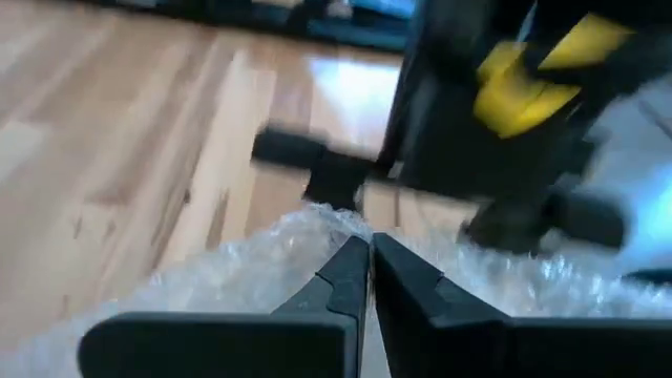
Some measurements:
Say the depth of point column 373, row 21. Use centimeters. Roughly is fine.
The camera is 50 cm from point column 373, row 21.
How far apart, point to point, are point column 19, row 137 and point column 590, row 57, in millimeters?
Around 399 mm, point to point.
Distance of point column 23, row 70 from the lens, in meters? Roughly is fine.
I'd estimate 0.34 m.
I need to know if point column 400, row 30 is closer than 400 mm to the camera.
no
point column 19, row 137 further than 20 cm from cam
yes
